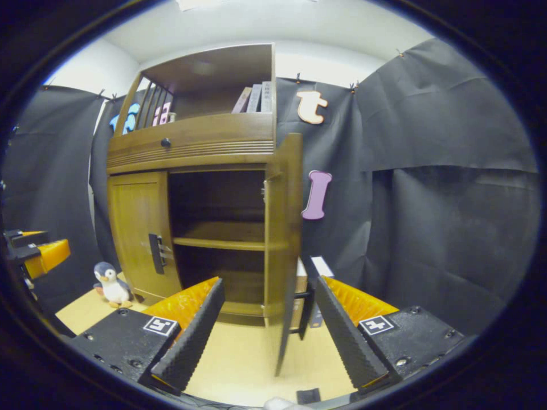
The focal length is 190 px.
what depth is the spot at pixel (245, 309) at
Answer: The spot at pixel (245, 309) sits about 51.3 cm away.
Which one is more distant from the lens: the spot at pixel (228, 80) or the spot at pixel (147, 98)?
Answer: The spot at pixel (228, 80) is further away.
Range to the spot at pixel (387, 312)?
Answer: Close to 7.4 cm.
